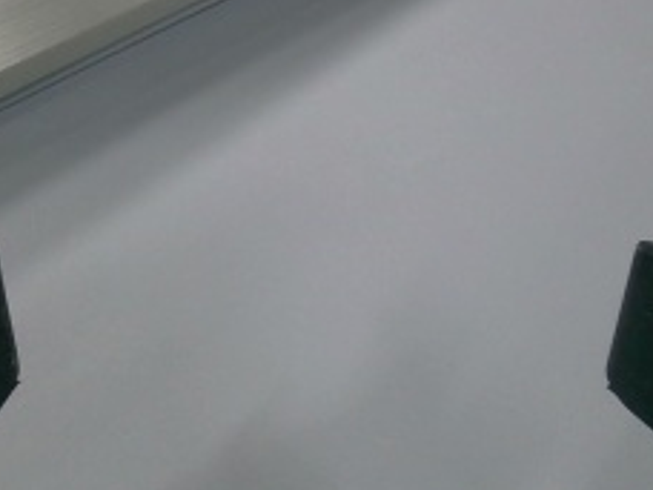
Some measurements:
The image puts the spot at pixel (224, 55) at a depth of 0.24 metres.
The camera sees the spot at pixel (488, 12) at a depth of 0.27 metres.
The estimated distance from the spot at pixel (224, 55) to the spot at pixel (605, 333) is 0.16 metres.
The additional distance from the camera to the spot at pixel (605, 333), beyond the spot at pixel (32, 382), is 0.02 metres.
